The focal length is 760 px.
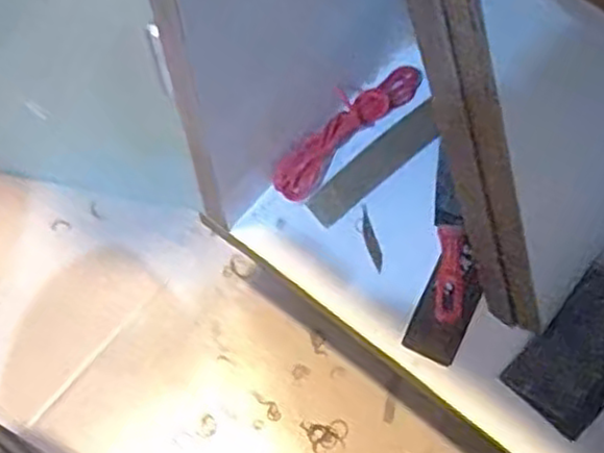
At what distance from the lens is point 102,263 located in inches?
30.15

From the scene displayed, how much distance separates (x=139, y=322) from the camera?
74.6 cm

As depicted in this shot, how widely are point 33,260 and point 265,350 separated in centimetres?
24.9

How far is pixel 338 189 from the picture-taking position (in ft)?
2.010

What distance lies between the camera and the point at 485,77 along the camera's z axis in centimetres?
37.9

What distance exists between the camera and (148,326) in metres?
0.744

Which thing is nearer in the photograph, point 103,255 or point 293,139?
point 293,139

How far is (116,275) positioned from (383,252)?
0.974 ft

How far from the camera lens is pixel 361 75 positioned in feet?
2.070

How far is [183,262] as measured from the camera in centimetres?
76.3

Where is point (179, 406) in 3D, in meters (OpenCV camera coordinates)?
(-0.116, 0.172, 0.715)

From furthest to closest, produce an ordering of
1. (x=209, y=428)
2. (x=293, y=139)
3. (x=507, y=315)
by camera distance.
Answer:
1. (x=209, y=428)
2. (x=293, y=139)
3. (x=507, y=315)

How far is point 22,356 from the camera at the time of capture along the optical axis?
0.725 m

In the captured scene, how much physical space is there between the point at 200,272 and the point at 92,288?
0.108 meters

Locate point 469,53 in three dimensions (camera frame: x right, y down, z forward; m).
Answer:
(0.082, -0.084, 0.370)

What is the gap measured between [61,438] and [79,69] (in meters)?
0.592

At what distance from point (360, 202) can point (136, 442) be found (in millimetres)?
312

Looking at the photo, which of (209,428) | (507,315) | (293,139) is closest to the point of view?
(507,315)

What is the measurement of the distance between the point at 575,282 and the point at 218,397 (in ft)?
1.136

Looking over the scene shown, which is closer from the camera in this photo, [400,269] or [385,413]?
[400,269]

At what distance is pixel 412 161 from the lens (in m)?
0.610

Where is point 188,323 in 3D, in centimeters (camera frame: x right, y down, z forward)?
(-11.2, 9.6, 74.4)

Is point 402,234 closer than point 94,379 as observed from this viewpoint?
Yes
